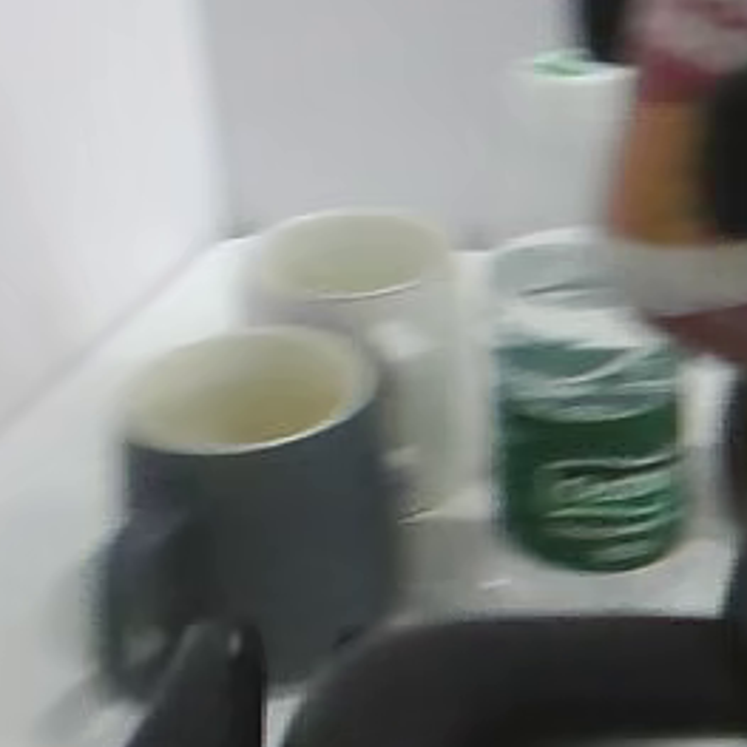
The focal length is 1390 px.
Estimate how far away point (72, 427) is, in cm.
59.5
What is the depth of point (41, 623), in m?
0.47
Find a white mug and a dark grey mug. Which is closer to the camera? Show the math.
White mug: at (390, 313), depth ≈ 47.2 cm
Dark grey mug: at (257, 526), depth ≈ 39.6 cm
Depths: 39.6 < 47.2
Closer: dark grey mug
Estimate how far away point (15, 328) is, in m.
0.60
